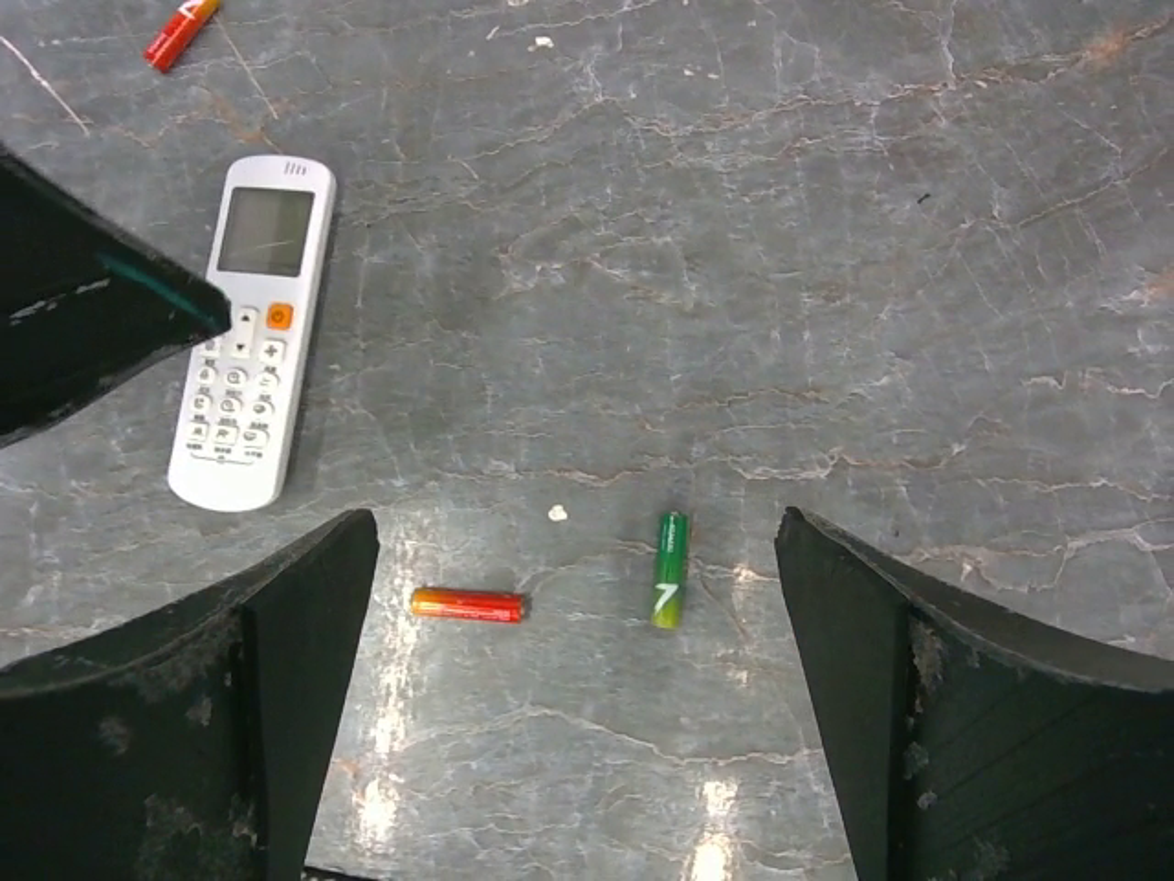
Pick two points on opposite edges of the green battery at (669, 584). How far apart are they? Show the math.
Actual size ≈ 4.3 cm
Edge pixels: (666, 628), (675, 513)
Apparent size = sqrt((675 - 666)^2 + (628 - 513)^2) = 115 px
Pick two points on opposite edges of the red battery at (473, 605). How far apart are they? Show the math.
Actual size ≈ 4.6 cm
Edge pixels: (409, 602), (528, 608)
Apparent size = sqrt((528 - 409)^2 + (608 - 602)^2) = 119 px
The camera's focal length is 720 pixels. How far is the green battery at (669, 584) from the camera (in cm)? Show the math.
Distance = focal length * actual size / apparent size = 720 * 4.3 / 115 = 26.9 cm
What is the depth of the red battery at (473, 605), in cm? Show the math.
Distance = focal length * actual size / apparent size = 720 * 4.6 / 119 = 27.8 cm
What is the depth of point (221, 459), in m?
0.28
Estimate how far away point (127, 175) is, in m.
0.32
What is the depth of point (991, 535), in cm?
27.1
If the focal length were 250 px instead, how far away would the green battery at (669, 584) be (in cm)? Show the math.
Distance = focal length * actual size / apparent size = 250 * 4.3 / 115 = 9.3 cm
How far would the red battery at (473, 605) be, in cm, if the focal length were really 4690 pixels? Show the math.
Distance = focal length * actual size / apparent size = 4690 * 4.6 / 119 = 181.3 cm
